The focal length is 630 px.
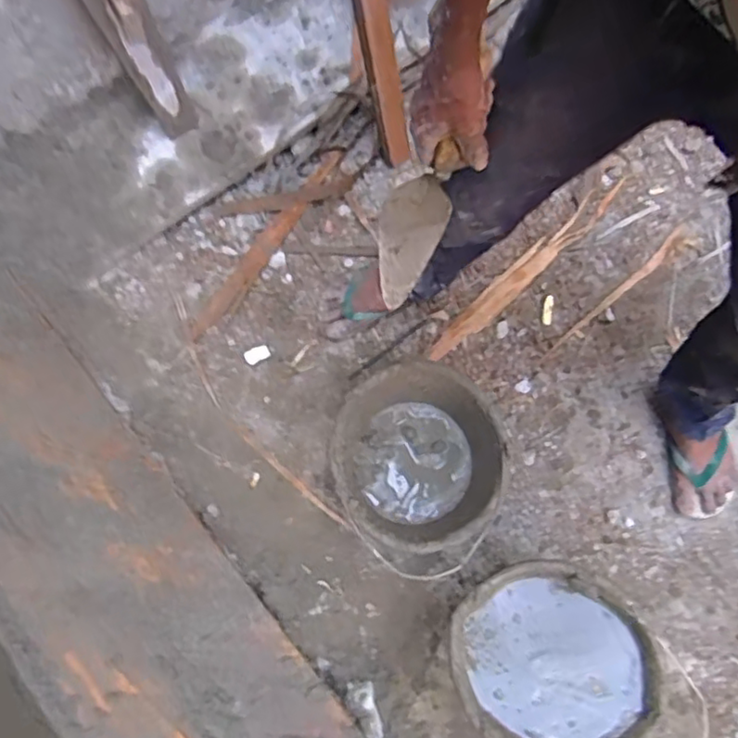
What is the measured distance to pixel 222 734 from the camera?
973mm

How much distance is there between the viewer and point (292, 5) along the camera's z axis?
135.3 cm

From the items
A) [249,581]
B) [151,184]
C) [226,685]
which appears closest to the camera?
[226,685]

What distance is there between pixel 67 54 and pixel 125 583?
97.4cm

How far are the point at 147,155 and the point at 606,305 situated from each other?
98.7 centimetres

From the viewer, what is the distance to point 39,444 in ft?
3.661

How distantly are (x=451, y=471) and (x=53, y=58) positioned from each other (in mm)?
1059

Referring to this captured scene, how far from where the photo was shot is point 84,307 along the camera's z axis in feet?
4.053

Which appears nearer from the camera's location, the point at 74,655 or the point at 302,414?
the point at 74,655

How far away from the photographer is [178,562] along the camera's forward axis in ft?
3.463

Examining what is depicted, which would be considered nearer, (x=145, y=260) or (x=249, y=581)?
(x=249, y=581)

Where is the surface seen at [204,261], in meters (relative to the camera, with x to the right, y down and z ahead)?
(-0.336, -0.219, 1.286)

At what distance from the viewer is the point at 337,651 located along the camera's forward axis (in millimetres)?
1103

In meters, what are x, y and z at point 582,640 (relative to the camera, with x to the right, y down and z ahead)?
(0.325, 0.413, 0.957)

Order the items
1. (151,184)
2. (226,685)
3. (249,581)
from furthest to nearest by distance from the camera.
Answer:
(151,184), (249,581), (226,685)

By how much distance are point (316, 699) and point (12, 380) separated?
78.1cm

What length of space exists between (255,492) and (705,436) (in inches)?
31.61

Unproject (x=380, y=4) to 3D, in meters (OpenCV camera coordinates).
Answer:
(0.019, -0.608, 1.048)

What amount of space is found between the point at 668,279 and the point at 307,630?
973mm

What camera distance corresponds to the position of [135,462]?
43.12 inches

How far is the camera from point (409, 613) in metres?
1.128

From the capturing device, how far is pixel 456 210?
0.776 metres

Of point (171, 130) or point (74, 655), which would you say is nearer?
point (74, 655)
